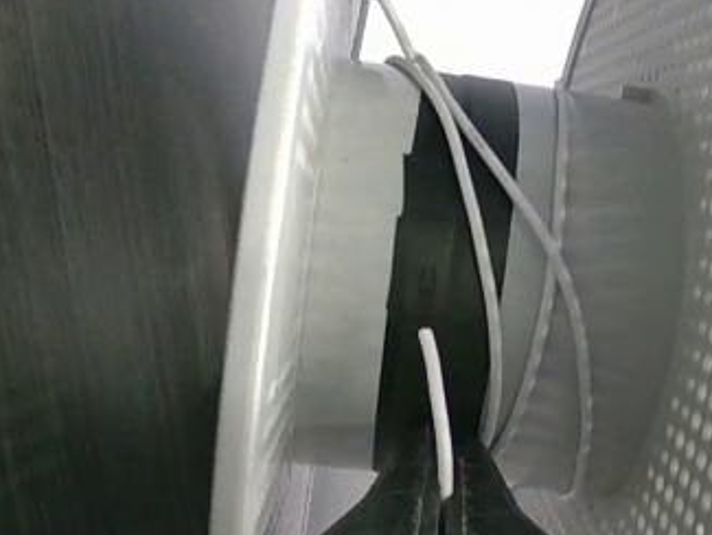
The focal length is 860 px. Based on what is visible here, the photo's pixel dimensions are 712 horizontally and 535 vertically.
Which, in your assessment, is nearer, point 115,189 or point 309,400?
point 309,400

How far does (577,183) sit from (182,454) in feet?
0.313

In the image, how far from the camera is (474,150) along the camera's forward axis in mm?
135

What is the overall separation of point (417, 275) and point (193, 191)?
8.4 cm

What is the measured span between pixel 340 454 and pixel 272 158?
7.3cm

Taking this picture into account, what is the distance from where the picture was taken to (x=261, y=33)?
0.878 feet

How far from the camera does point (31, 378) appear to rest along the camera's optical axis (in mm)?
128

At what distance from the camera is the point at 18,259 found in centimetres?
12.9

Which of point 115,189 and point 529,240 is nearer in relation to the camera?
point 529,240

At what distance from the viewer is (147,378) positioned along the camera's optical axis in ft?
0.543

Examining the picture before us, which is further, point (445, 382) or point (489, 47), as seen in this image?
point (489, 47)

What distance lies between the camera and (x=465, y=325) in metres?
0.132

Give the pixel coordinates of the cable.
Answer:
(437, 391)

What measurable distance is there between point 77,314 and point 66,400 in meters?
0.015

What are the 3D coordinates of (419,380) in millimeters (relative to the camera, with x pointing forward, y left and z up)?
(134, -10, -18)

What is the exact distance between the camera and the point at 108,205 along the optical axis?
0.520ft

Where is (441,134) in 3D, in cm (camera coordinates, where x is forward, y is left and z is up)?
(13.5, -1.4, 2.0)

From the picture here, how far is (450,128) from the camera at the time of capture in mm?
135
